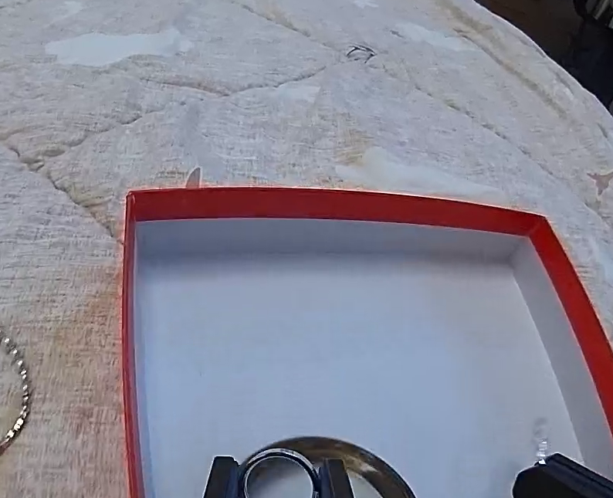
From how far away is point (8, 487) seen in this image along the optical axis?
0.395 ft

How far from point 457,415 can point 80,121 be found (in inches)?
10.24

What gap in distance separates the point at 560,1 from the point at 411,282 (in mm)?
1681

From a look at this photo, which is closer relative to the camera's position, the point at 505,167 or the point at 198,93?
the point at 198,93

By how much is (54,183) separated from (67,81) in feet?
0.388

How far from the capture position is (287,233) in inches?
7.96

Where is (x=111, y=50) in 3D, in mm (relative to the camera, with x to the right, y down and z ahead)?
(-147, -164, 332)

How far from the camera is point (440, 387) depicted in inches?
7.67

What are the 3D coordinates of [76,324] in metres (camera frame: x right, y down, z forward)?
(-0.090, 0.027, 0.169)

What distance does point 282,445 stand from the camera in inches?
6.20

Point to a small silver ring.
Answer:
(278, 490)

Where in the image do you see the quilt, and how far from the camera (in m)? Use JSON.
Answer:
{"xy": [143, 18], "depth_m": 0.389}

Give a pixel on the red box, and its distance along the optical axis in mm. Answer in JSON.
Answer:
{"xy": [601, 357], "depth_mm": 193}

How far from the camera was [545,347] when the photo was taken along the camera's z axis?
0.745 feet

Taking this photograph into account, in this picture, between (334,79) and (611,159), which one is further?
(611,159)

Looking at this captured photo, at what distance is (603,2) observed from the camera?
3.966ft

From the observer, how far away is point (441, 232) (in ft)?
0.745

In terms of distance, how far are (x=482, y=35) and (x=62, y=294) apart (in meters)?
0.607

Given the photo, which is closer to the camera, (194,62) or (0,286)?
(0,286)

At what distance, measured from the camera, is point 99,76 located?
0.984 ft
